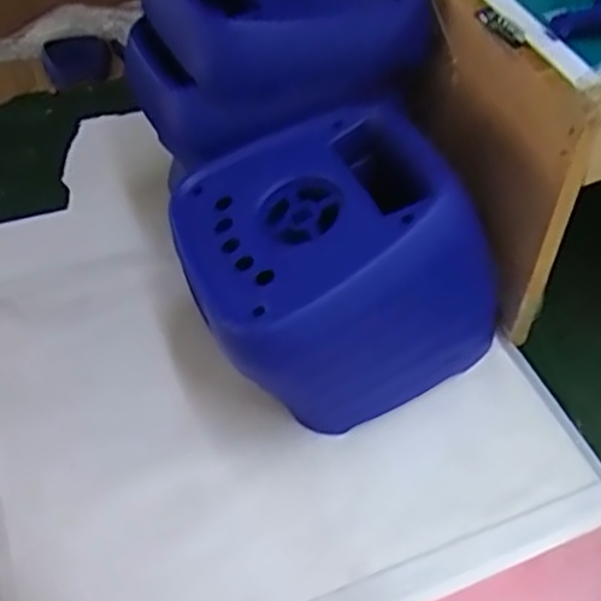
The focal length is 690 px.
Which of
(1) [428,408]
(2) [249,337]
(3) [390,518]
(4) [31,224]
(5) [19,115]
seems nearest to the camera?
(2) [249,337]

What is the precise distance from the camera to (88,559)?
41.9cm

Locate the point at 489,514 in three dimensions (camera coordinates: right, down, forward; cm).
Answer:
(12.2, 13.9, 43.1)

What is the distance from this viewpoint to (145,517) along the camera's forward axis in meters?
0.437

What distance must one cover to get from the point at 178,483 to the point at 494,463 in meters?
0.213

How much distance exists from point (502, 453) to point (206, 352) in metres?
0.227

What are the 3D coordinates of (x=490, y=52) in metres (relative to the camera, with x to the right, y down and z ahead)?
(0.119, -0.151, 0.453)

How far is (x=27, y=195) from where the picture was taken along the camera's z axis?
655 millimetres

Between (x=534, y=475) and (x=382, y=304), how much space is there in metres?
0.162

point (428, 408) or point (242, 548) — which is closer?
point (242, 548)

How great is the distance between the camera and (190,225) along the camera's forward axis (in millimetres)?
456

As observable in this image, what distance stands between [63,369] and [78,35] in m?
1.946

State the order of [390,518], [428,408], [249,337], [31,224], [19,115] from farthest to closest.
[19,115]
[31,224]
[428,408]
[390,518]
[249,337]

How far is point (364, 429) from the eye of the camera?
1.558 ft

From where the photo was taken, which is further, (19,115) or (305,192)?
(19,115)

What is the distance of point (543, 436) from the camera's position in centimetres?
47.4

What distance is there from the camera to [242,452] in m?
0.466

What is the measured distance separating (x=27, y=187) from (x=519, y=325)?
0.457 m

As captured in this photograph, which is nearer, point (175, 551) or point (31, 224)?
point (175, 551)

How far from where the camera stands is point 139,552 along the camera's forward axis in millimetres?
421

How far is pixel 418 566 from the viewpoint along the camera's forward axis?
40.8cm

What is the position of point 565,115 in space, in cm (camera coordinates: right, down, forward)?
(14.6, -10.0, 39.7)

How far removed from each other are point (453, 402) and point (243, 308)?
182 mm
